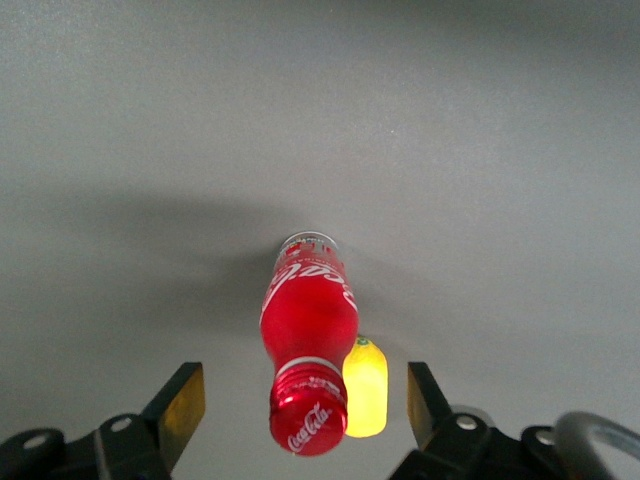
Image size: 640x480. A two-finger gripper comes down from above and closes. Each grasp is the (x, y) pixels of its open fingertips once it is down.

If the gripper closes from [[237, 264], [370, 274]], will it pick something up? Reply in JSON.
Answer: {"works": false, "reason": "misses"}

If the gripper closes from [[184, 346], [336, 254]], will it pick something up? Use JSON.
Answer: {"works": false, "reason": "misses"}

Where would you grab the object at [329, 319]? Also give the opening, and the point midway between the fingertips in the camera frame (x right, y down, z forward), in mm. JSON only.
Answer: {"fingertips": [[243, 359], [369, 354]], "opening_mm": 49, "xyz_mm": [-7, 46, 152]}

